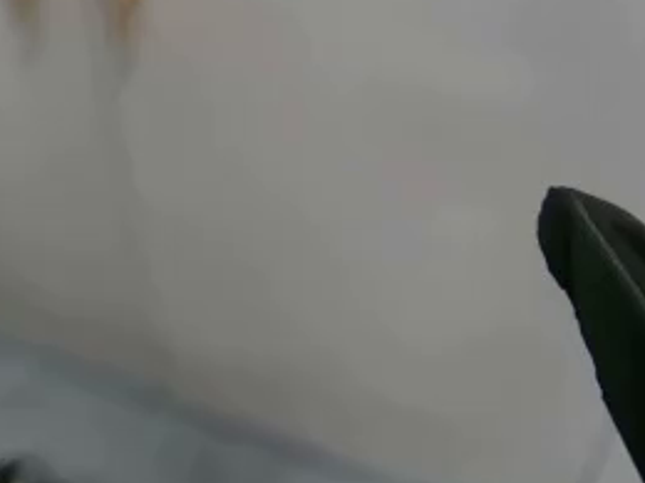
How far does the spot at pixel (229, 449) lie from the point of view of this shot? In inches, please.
About 36.4 in from the camera.
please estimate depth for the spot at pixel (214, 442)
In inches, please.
Maybe 36.5 in.
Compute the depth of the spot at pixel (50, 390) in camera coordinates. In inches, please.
The spot at pixel (50, 390) sits about 37.8 in away.
